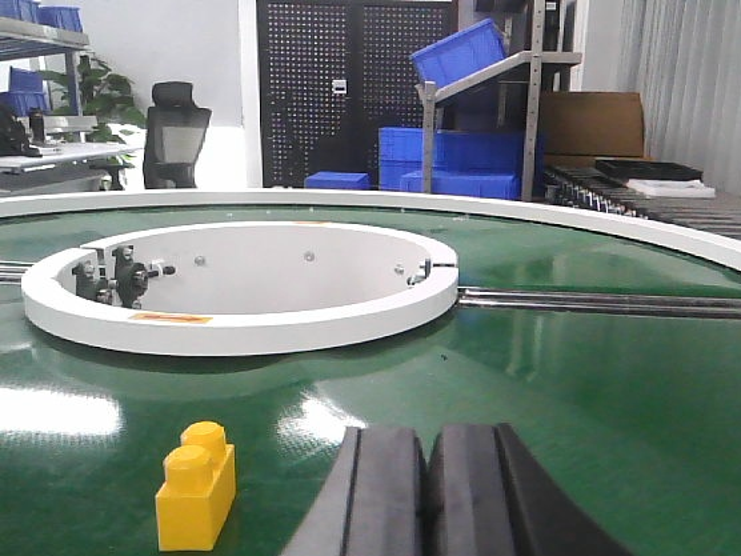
In a 1x2 grid whose cells are indexed by increasing x, which cell contains the metal rack at (531, 60), column 1 or column 0?
Answer:
column 1
Dragging the metal rack at (531, 60) to the right in the image: away from the centre or toward the centre?
Answer:
away from the centre
